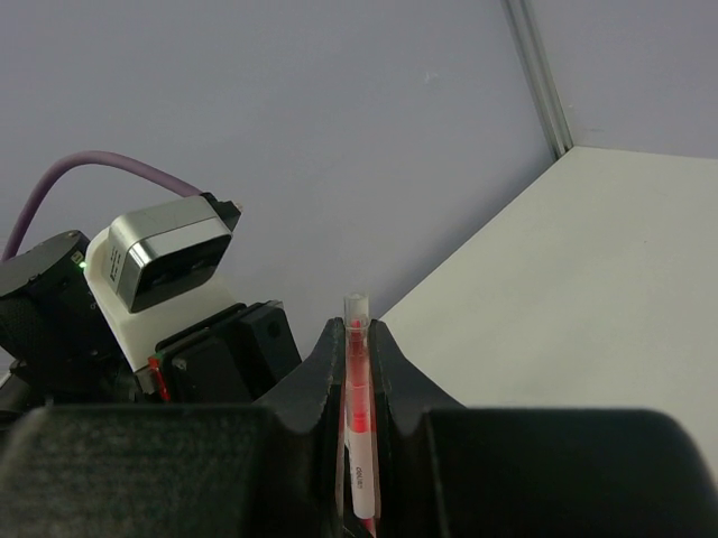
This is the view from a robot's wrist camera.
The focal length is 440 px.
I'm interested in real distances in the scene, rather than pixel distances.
Going straight from the point at [601, 176] to the point at [275, 176] covers 54.3 cm.
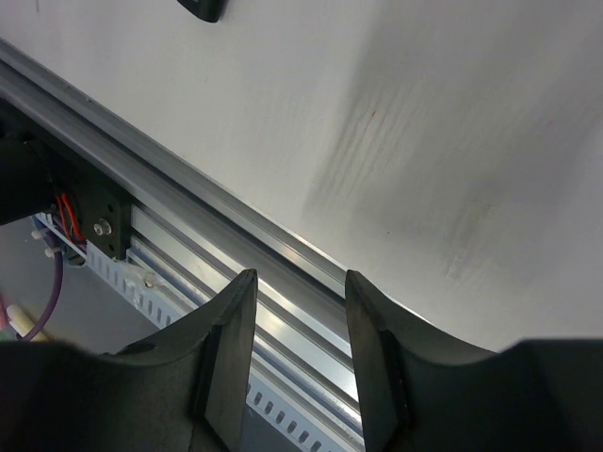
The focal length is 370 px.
Going straight from the point at [122, 373] to the point at [463, 137] covers 13.3 cm.
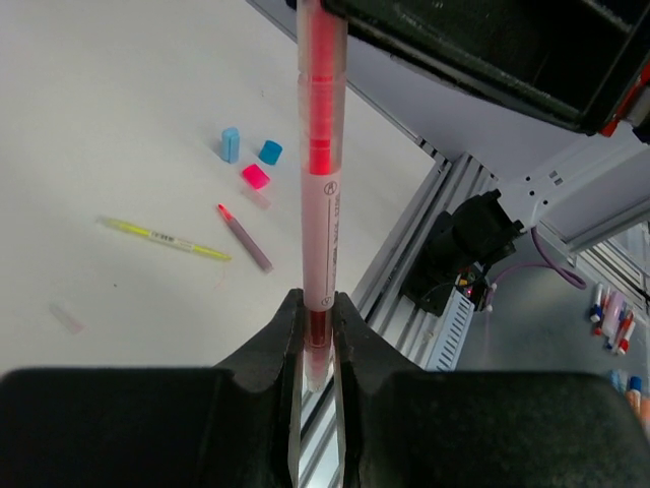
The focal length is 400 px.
Going straight from the point at [502, 175] to the point at [261, 120] covers 51.2 cm.
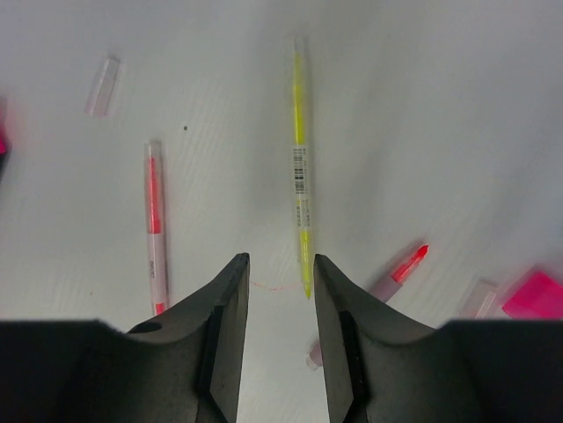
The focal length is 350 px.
Going straight from the point at [389, 30] to the point at [252, 375] covers 22.9 cm.
